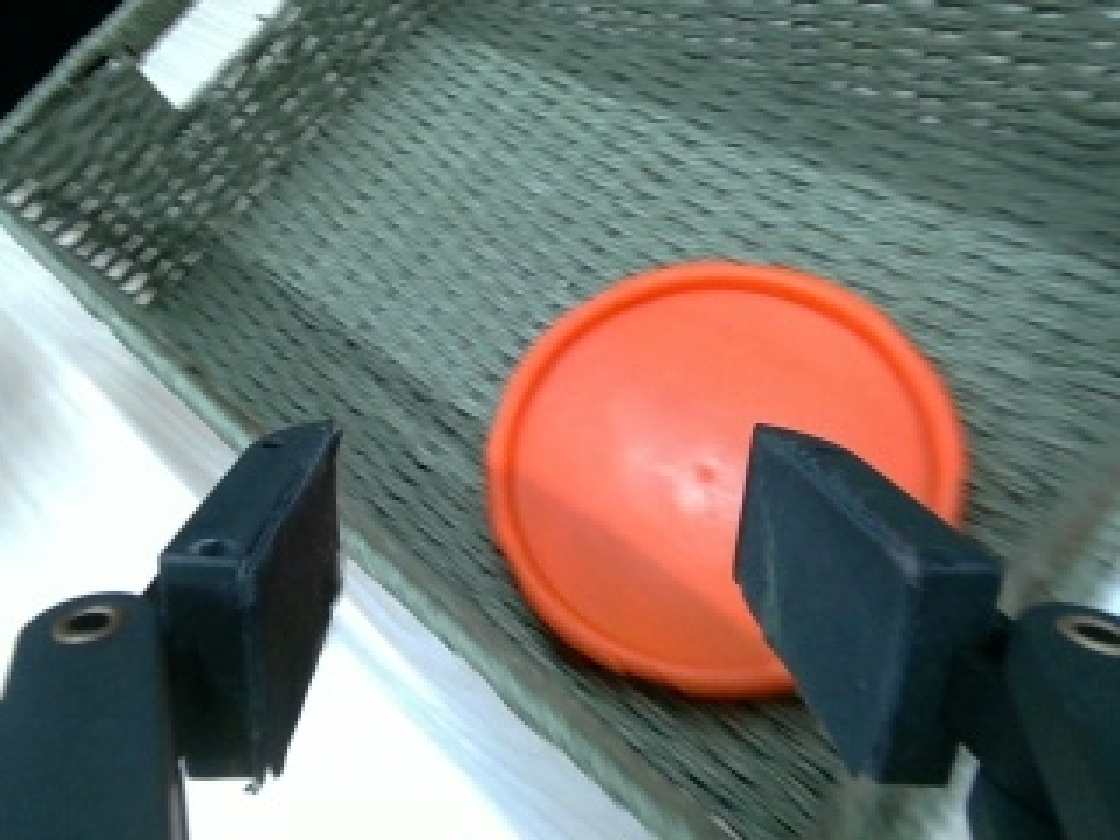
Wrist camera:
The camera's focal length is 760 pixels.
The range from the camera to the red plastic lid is 26.8 cm.
